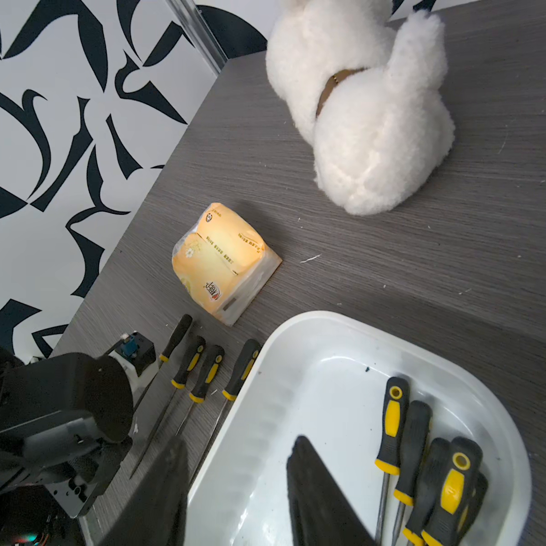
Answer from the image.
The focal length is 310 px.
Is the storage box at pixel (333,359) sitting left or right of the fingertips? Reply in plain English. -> The side of the gripper that the storage box at pixel (333,359) is on is the right.
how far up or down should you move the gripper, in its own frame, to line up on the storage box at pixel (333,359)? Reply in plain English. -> The up/down move of the end effector in its own frame that lines it up with the storage box at pixel (333,359) is 9.1 cm down.
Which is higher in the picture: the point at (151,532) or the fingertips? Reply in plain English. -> The fingertips are higher in the picture.
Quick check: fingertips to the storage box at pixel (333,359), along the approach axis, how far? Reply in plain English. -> Measured along the approach axis, the fingertips are short of the storage box at pixel (333,359) by 14.5 cm.
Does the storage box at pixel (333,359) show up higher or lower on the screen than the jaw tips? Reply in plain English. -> In the image, the storage box at pixel (333,359) appears higher than the jaw tips.
